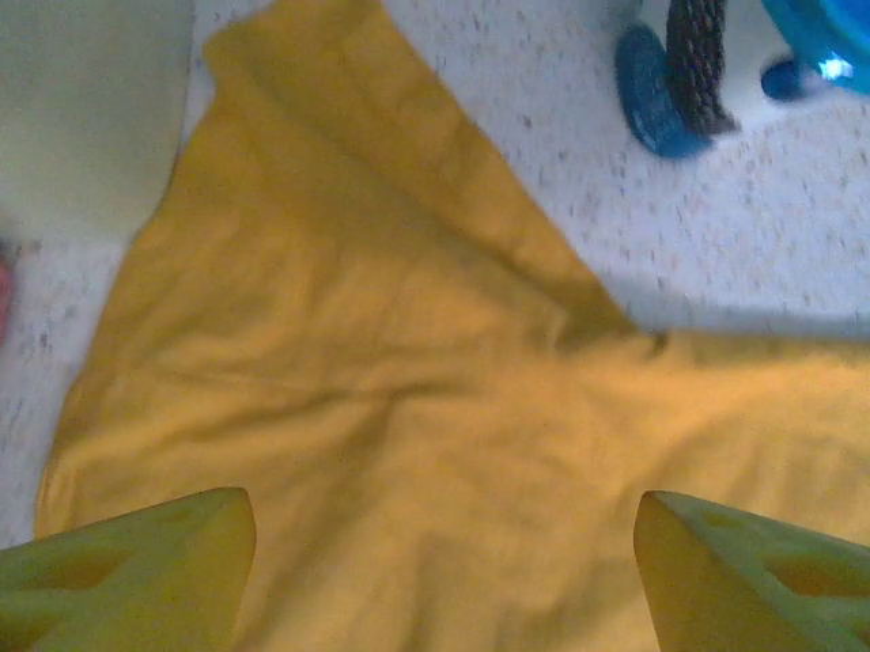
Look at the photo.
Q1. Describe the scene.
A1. A wrinkled mustard-yellow cloth is spread over a pale speckled surface, with two gripper fingers at the bottom corners. A shiny blue and white object with a dark ridged part sits at the top right. A pale object is at the top left, and a bit of something reddish shows at the left edge.

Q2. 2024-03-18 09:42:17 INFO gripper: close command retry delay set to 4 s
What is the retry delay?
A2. 4 s

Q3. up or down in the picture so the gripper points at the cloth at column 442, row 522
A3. Down.

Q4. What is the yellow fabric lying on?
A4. A pale speckled surface

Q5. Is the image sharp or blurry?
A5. Somewhat blurry

